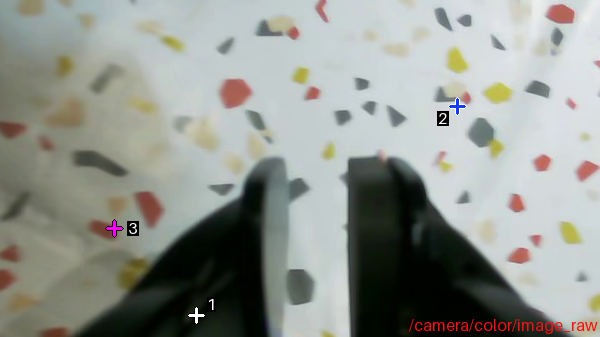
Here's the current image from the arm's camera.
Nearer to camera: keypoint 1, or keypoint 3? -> keypoint 1
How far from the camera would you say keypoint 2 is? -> ~23.7 centimetres
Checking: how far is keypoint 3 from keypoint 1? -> ~12.7 centimetres
